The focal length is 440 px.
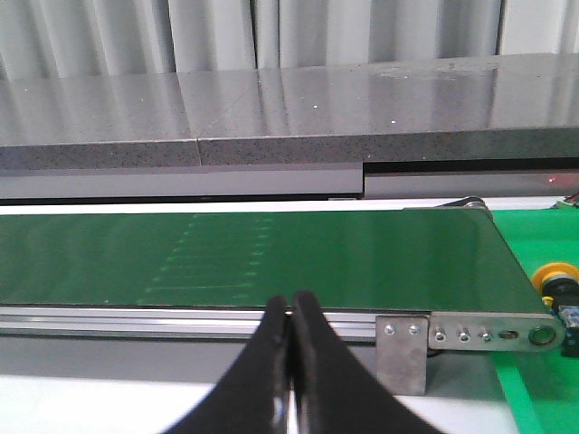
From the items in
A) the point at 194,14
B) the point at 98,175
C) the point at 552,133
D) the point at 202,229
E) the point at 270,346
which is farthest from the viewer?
the point at 194,14

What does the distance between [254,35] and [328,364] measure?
103.0 cm

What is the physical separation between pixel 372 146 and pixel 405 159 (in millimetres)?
45

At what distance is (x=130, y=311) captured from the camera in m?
0.322

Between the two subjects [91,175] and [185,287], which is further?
[91,175]

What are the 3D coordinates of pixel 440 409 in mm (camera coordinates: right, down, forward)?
(100, 137, 303)

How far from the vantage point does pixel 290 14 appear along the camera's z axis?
3.150 ft

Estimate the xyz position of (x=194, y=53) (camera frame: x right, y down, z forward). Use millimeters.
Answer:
(-228, -359, 1036)

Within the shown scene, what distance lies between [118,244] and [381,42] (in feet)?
2.599

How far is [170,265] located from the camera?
36.4 cm

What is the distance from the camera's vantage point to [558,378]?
0.310 meters

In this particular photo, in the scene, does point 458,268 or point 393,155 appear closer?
point 458,268

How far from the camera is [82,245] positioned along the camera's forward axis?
1.323 ft

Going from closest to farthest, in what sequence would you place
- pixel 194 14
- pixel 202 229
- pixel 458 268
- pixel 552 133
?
pixel 458 268 → pixel 202 229 → pixel 552 133 → pixel 194 14

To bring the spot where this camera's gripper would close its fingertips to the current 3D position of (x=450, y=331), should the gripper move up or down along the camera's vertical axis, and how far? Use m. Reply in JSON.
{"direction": "down", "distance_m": 0.047}

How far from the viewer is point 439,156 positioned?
21.62 inches

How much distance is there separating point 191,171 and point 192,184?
2.1cm

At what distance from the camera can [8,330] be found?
348 mm

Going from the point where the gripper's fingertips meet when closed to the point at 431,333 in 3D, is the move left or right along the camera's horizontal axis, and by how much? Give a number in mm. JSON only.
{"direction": "right", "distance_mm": 88}

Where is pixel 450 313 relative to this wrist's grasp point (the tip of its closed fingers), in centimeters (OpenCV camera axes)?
(9.9, 3.5, 16.5)

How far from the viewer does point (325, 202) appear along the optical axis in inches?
23.57

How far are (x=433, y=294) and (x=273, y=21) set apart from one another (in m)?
0.841

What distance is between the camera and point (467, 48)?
1.005 m

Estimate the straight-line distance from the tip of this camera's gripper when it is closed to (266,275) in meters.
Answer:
0.224

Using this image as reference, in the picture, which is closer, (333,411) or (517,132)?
(333,411)

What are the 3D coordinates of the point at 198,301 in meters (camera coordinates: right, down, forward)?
(-0.068, 0.067, 0.318)

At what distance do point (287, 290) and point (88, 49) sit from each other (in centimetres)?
99.7
